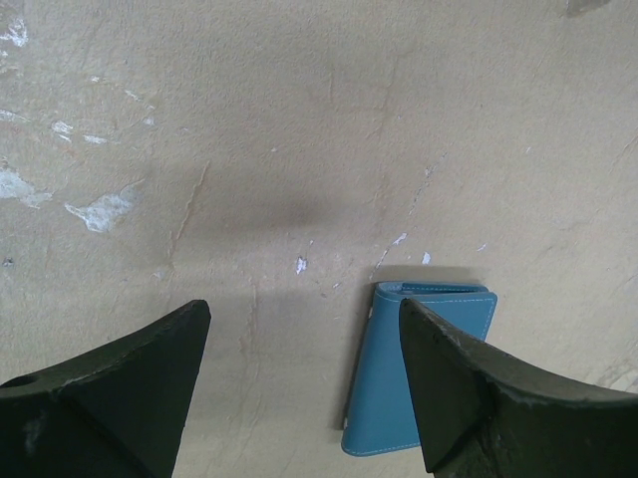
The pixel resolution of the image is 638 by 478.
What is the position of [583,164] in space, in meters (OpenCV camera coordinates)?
(0.154, -0.046, 0.227)

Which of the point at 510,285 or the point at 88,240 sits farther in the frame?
the point at 510,285

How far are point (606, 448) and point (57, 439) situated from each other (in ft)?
0.261

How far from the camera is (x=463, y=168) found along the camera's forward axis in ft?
0.660

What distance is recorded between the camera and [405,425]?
0.227 metres

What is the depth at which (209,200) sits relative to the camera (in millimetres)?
166

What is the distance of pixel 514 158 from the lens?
210mm

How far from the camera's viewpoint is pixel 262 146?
16.5cm

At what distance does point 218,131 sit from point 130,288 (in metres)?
0.078

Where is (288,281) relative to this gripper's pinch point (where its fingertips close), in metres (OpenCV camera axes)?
(-0.009, -0.006, 0.043)

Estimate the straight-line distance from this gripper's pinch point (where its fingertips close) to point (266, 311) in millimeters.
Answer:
50

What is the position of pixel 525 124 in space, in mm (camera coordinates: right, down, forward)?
(107, -62, 204)

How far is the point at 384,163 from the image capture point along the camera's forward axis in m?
0.186

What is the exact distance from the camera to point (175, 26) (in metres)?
0.141

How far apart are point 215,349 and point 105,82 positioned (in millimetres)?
125

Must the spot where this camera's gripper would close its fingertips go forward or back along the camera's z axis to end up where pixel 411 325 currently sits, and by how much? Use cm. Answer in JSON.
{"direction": "back", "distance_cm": 1.9}

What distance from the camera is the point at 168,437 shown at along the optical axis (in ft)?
0.355

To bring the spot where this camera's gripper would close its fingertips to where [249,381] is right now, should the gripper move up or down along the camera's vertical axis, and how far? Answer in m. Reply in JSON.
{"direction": "down", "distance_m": 0.049}

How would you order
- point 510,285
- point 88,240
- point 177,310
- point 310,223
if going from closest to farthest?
point 177,310, point 88,240, point 310,223, point 510,285

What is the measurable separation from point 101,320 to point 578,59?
267 mm

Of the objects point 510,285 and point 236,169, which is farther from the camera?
point 510,285

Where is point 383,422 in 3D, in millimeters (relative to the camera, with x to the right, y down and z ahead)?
(34, 104, 222)

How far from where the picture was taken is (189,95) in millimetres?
150

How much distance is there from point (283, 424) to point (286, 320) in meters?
0.069

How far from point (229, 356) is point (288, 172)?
0.096 meters

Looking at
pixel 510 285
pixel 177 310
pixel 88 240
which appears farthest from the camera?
pixel 510 285

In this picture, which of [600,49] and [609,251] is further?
[609,251]
